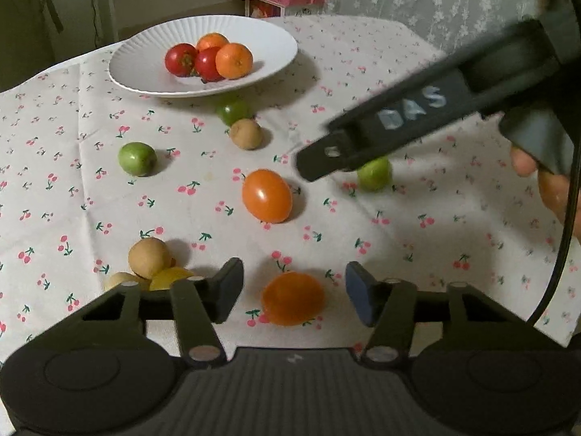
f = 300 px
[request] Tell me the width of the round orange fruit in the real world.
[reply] 3.7cm
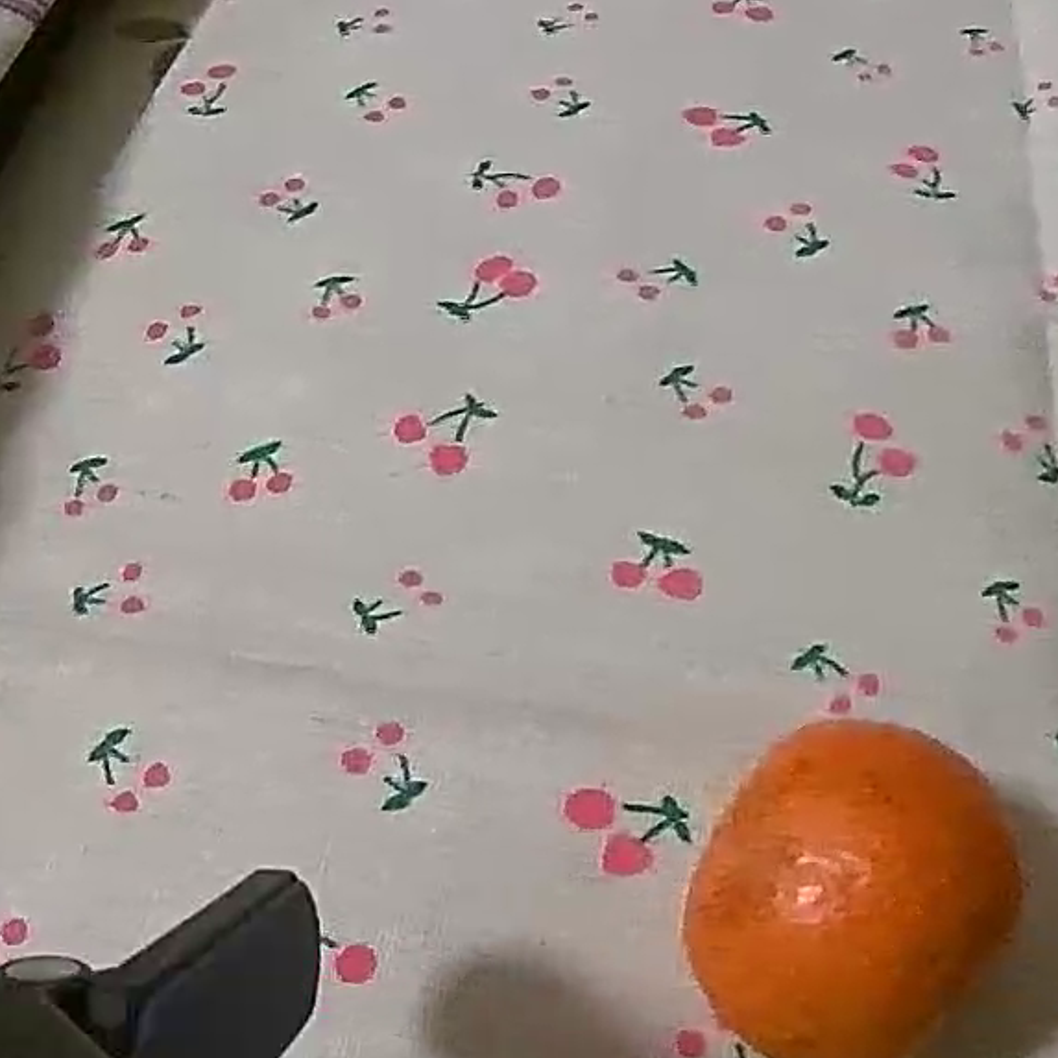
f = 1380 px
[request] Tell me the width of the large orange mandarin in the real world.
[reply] 3.6cm
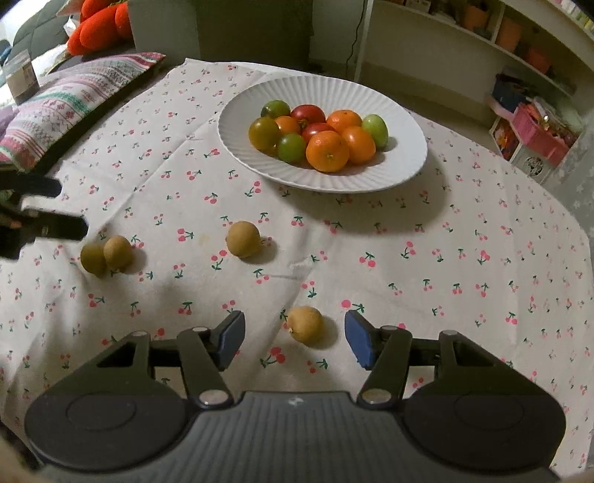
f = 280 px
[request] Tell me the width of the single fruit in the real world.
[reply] 2.7cm
